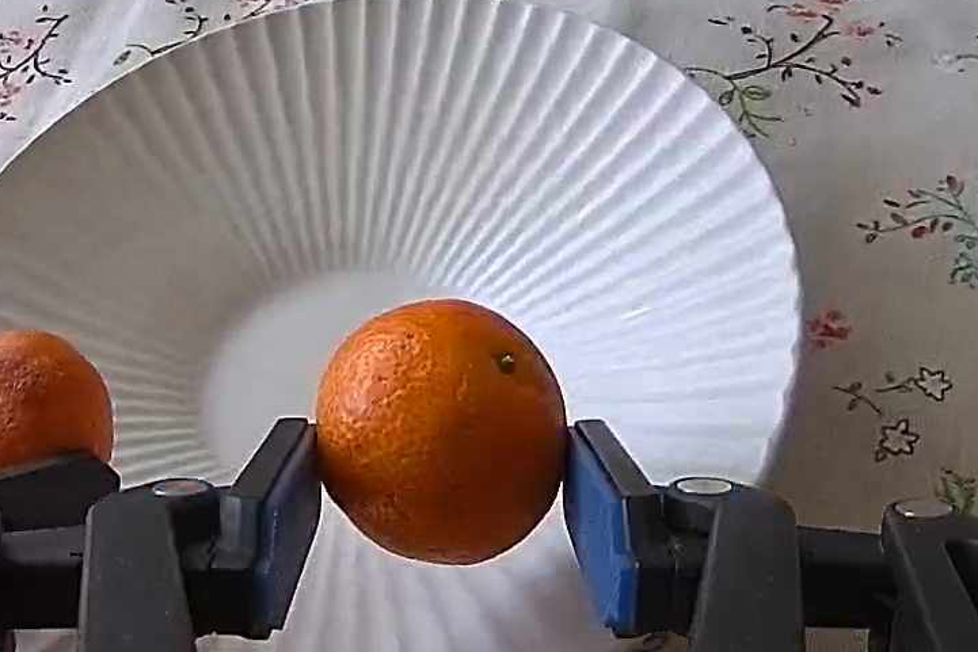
<question>If the big orange seen at (444, 423) got shoved away from the smaller orange seen at (22, 392), would it move to the right from the camera's view?</question>
<answer>yes</answer>
<question>In photo terms, if a rope tied to the white ribbed plate seen at (300, 172) is pulled leftwards, does the white ribbed plate seen at (300, 172) move away from the centre or toward the centre?</question>
<answer>away from the centre</answer>
<question>If this photo were flipped left-to-right, on which side would the smaller orange seen at (22, 392) appear, left or right?</question>
<answer>right</answer>
